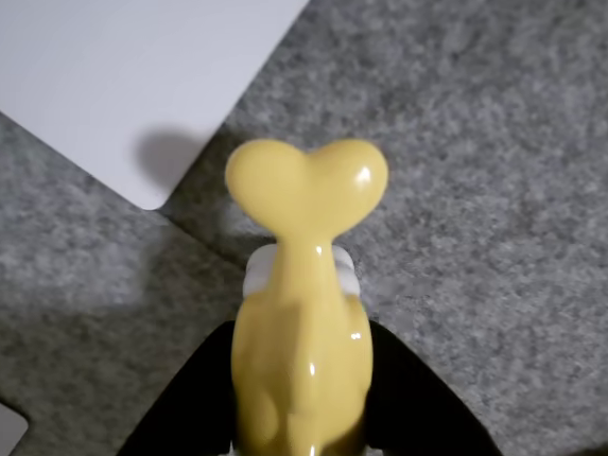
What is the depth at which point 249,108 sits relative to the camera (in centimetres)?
10.7

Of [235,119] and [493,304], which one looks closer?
[235,119]

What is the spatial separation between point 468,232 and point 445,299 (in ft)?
0.123

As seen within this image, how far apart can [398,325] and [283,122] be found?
4.73 inches

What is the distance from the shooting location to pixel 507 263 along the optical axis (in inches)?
5.61

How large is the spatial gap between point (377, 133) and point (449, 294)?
0.304 ft

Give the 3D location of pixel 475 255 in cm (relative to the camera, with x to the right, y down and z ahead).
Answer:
(8.7, 1.4, 13.9)

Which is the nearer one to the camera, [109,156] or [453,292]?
[109,156]

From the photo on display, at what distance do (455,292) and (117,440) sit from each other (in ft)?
0.684

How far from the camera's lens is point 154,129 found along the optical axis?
10.4 cm

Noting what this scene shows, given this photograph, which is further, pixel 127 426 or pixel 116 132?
pixel 127 426

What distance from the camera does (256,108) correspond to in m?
0.107

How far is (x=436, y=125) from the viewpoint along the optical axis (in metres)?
0.118

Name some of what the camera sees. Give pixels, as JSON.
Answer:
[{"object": "glossy yellow fish-shaped egg sudhi", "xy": [304, 323]}]

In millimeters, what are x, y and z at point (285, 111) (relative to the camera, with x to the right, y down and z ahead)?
(-8, -49, 109)

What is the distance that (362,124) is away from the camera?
11.4 centimetres

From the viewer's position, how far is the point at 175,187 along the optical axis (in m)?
0.112

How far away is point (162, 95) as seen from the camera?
0.334ft
